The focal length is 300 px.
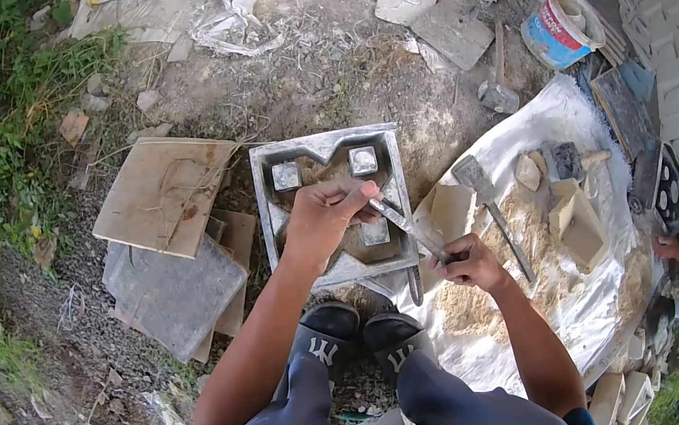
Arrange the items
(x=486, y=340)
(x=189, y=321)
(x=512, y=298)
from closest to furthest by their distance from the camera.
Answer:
(x=512, y=298)
(x=189, y=321)
(x=486, y=340)

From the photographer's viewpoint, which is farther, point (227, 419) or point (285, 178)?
point (285, 178)

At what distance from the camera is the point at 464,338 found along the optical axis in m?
0.571

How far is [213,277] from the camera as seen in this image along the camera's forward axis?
502mm

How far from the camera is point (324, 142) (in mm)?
450

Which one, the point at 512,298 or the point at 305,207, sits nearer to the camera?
the point at 305,207

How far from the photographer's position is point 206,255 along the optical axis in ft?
1.653

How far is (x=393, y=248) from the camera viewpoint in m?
0.509

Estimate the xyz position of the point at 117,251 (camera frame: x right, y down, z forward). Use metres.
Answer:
(-0.469, 0.071, 0.503)

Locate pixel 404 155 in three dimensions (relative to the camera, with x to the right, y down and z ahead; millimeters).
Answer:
(134, -118, 598)

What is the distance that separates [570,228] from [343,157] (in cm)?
57.2

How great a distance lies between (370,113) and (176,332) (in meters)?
0.589

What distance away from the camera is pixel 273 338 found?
317 mm

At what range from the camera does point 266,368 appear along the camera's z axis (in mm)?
309

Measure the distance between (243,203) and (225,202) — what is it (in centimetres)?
3.9

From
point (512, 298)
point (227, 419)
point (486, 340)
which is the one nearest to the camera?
point (227, 419)

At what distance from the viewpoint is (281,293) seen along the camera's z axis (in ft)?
1.027

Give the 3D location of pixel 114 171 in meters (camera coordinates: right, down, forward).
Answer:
(-0.538, -0.113, 0.569)

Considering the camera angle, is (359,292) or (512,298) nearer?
(512,298)

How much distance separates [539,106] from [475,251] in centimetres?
44.3

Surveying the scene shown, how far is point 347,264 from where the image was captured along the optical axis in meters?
0.447

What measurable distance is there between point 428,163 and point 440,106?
13.6 centimetres

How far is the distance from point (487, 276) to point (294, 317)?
0.940 feet
